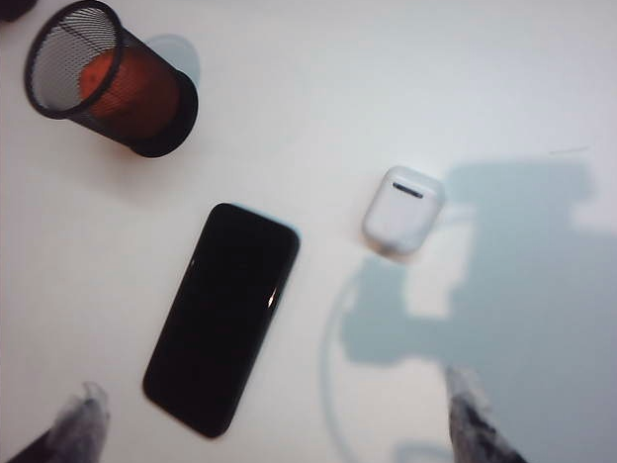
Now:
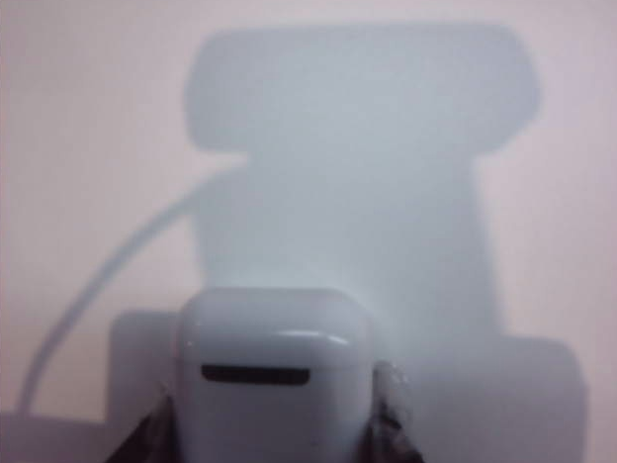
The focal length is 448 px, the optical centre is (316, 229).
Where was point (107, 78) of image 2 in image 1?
[363, 98]
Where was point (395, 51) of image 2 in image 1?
[465, 101]
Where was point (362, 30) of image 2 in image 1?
[455, 93]
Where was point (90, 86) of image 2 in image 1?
[357, 100]
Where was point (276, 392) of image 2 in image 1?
[404, 192]
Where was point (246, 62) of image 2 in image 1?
[413, 99]
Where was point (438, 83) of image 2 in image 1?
[478, 113]
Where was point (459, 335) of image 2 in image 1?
[468, 197]
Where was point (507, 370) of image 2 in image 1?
[483, 210]
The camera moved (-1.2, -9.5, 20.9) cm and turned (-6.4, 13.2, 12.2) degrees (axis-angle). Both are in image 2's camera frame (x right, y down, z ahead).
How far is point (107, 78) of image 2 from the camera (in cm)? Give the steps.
Same point in image 1: (363, 98)
Lens distortion: small
Corrected for the turn = (363, 98) rotated by (6.4, -13.2, -12.2) degrees = (224, 44)
Shift in x = 224 - 107 = 117 px
Pixels from centre = 224 - 316 = -92 px
Depth = (focal length × move right - pixels from centre × move ahead) / shift = (448 × (-1.2) - (-92) × 20.9) / 117 = (-537.6 - (-1922.8)) / 117 = 1385.2 / 117 = 11.8 cm
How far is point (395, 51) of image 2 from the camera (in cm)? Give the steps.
Same point in image 1: (465, 101)
Lens distortion: small
Corrected for the turn = (465, 101) rotated by (6.4, -13.2, -12.2) degrees = (326, 33)
Shift in x = 326 - 395 = -69 px
Pixels from centre = 326 - 316 = 10 px
Depth = (focal length × move right - pixels from centre × move ahead) / shift = (448 × (-1.2) - 10 × 20.9) / (-69) = (-537.6 - 209) / (-69) = -746.6 / (-69) = 10.8 cm
